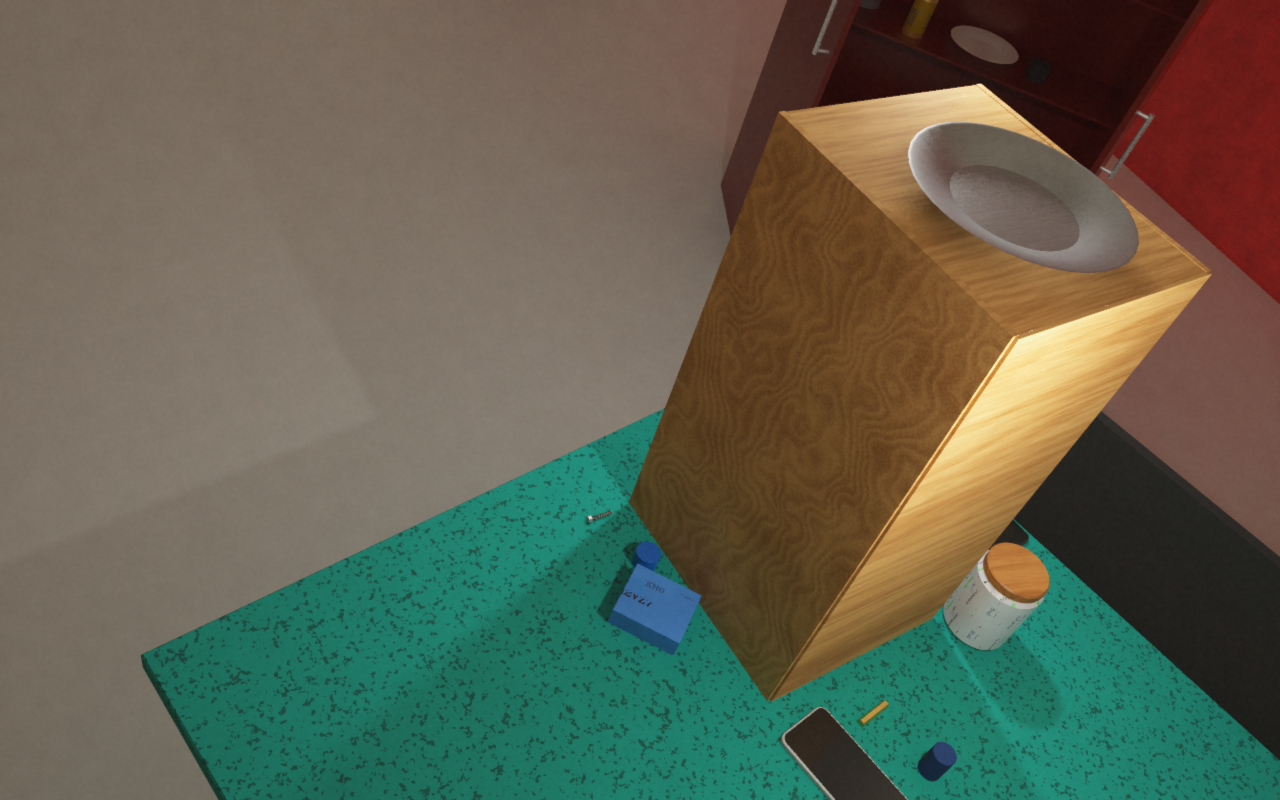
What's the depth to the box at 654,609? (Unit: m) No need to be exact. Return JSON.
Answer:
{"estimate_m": 1.2}
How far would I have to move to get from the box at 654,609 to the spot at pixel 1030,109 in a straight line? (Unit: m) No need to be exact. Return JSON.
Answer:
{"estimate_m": 2.2}
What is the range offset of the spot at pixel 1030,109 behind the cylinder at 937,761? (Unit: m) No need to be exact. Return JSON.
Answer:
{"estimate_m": 1.8}
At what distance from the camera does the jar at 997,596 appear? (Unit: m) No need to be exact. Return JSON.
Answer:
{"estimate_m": 1.3}
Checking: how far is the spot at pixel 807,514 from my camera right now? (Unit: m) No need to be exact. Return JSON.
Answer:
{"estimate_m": 1.1}
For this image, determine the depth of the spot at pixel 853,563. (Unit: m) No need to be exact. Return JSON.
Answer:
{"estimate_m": 1.0}
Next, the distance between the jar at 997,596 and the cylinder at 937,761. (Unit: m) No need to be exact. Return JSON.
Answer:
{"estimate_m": 0.2}
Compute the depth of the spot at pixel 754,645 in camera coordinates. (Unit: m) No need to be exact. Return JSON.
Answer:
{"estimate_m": 1.2}
